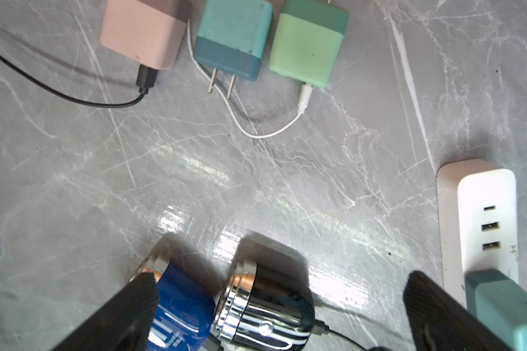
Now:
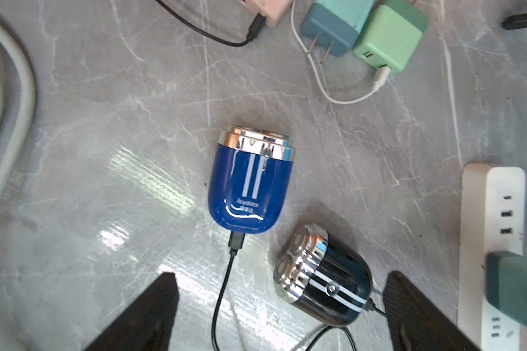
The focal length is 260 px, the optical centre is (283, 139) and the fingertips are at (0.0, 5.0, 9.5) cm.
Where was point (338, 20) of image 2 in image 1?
[229, 50]
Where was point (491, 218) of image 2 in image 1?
[468, 234]
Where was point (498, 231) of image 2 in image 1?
[480, 247]
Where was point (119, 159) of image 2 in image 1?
[63, 231]
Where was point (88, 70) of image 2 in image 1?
[11, 158]
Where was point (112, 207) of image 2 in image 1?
[71, 273]
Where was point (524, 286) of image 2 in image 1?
[498, 325]
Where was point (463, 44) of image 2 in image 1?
[419, 17]
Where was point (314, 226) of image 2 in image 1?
[243, 265]
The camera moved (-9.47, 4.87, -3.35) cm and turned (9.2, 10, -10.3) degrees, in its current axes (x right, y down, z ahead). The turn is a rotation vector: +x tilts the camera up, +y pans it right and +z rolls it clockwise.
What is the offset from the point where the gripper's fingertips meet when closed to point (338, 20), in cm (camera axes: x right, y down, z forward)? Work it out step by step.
In image 1: (229, 50)
Lens distortion: small
Corrected for the turn = (229, 50) rotated by (-9.2, -10, 10.3) degrees = (197, 79)
Parallax in x = 197 - 338 = -141 px
Pixels from centre = 197 - 283 = -86 px
Depth = (focal length · move right - pixels from centre · move ahead) / parallax = (260 · (-9.47) - (-86) · (-3.35)) / (-141) = (-2462.2 - 288.1) / (-141) = -2750.3 / (-141) = 19.5 cm
Right of the camera ≈ 4.2 cm
Down from the camera ≈ -8.3 cm
Offset = (right, down, depth) - fingertips = (4.2, -8.3, 19.5) - (0.0, 5.0, 9.5) = (4.2, -13.3, 10.0) cm
Between the fingers? no
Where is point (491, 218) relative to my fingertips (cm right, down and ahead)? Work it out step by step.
In image 1: (468, 234)
Lens distortion: small
Corrected for the turn = (468, 234) rotated by (-9.2, -10, 10.3) degrees = (396, 300)
Parallax in x = 396 - 491 = -95 px
Pixels from centre = 396 - 283 = 113 px
Depth = (focal length · move right - pixels from centre · move ahead) / parallax = (260 · (-9.47) - 113 · (-3.35)) / (-95) = (-2462.2 - (-378.55)) / (-95) = -2083.65 / (-95) = 21.9 cm
Right of the camera ≈ 17.7 cm
Down from the camera ≈ 6.3 cm
Offset = (right, down, depth) - fingertips = (17.7, 6.3, 21.9) - (0.0, 5.0, 9.5) = (17.7, 1.3, 12.4) cm
Between the fingers? no
